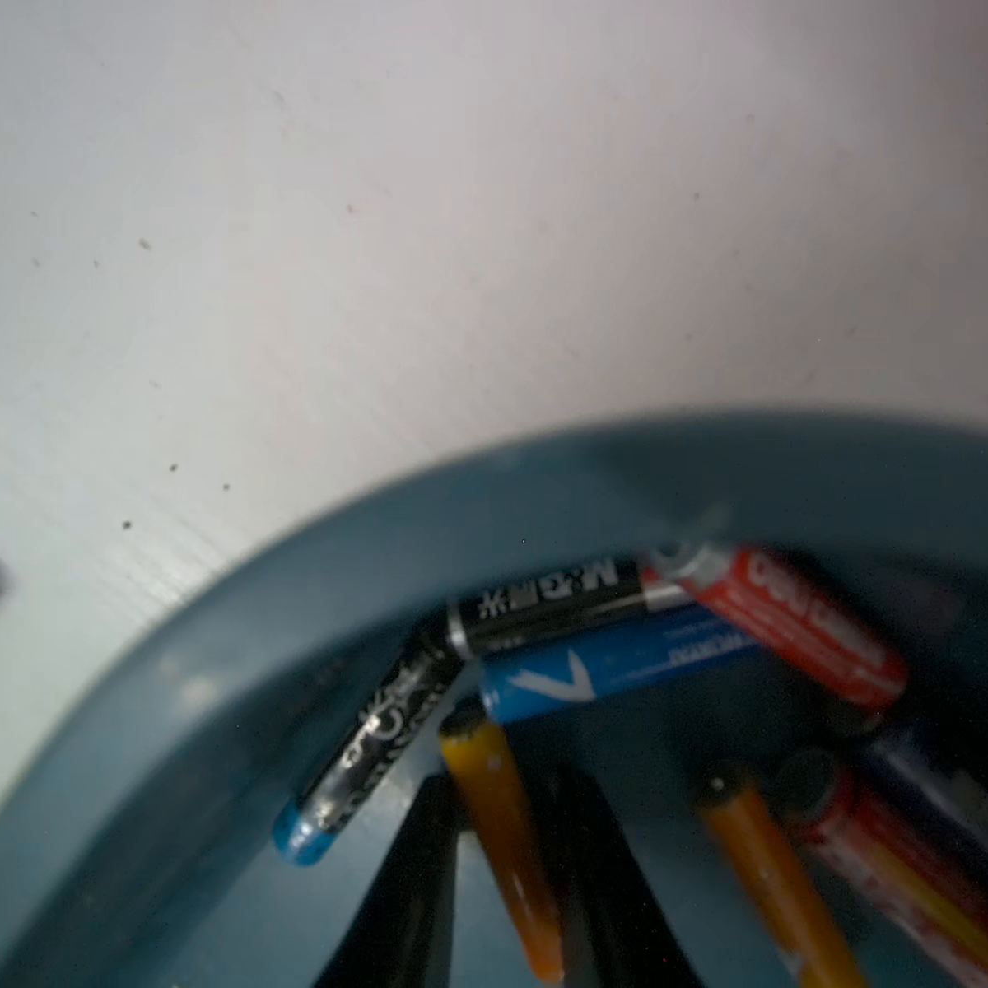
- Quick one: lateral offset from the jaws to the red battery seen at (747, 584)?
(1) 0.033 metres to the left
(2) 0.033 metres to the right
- 2
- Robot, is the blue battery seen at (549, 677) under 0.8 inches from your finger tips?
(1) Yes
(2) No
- 2
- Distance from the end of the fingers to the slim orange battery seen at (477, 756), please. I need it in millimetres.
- 18 millimetres
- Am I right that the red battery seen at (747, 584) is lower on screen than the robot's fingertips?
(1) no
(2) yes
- 1
